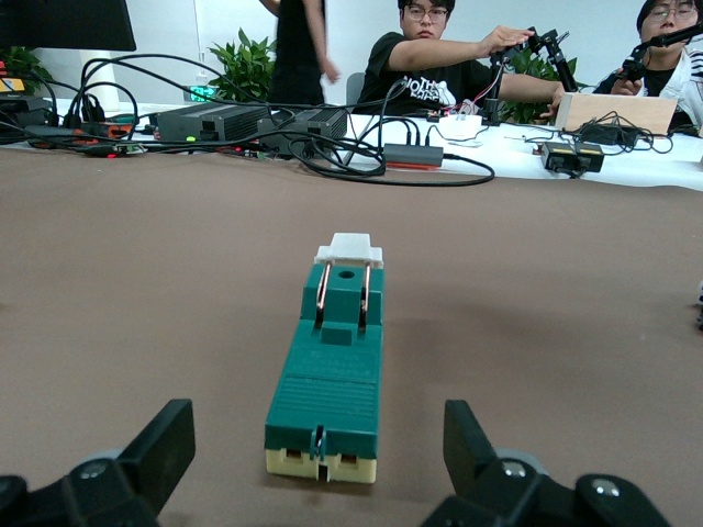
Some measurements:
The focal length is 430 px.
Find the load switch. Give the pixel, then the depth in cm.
(330, 373), 18.4cm
